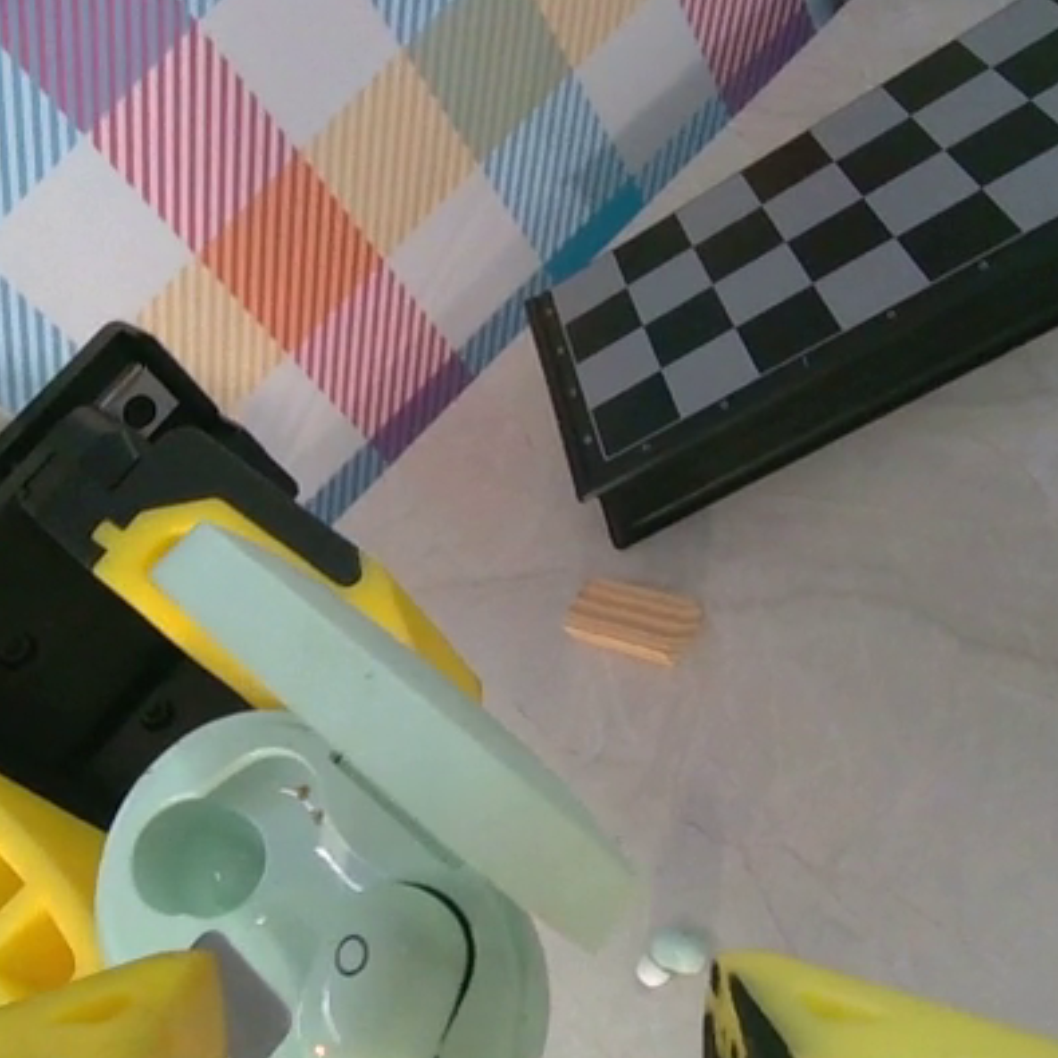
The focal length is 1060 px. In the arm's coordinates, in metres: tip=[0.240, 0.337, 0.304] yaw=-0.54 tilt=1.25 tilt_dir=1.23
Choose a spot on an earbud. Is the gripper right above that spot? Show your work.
Earbud: at (384, 992)
Where the gripper would land: below the picture
Gap right in the picture ≈ -0.012 m
Gap up in the picture ≈ 0.006 m
Picture right, in the arm's axes = (cos(yaw), sin(yaw)) = (cos(-0.54), sin(-0.54)) = (0.858, -0.514)
Picture up, in the arm's axes = (-sin(yaw), cos(yaw)) = (0.514, 0.858)
Move = gap right * picture right + gap up * picture up = -0.012 * (0.858, -0.514) + 0.006 * (0.514, 0.858) = (-0.007, 0.011) m
Target = tip + move = (0.240, 0.337) + (-0.007, 0.011) = (0.233, 0.348) m
Length of the move = sqrt((-0.007)^2 + 0.011^2) = 0.013 m
Lined up (within 0.02 m)? 0.013 < 0.02, so yes
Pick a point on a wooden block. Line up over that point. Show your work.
Wooden block: at (633, 620)
Where the gripper would land: below the picture
Gap right in the picture ≈ -0.070 m
Gap up in the picture ≈ 0.281 m
Picture right, in the arm's axes = (cos(yaw), sin(yaw)) = (cos(-0.54), sin(-0.54)) = (0.858, -0.514)
Picture up, in the arm's axes = (-sin(yaw), cos(yaw)) = (0.514, 0.858)
Move = gap right * picture right + gap up * picture up = -0.070 * (0.858, -0.514) + 0.281 * (0.514, 0.858) = (0.084, 0.277) m
Target = tip + move = (0.240, 0.337) + (0.084, 0.277) = (0.324, 0.614) m
Length of the move = sqrt(0.084^2 + 0.277^2) = 0.289 m
Already lined up (within 0.02 m)? 0.289 >= 0.02, so no
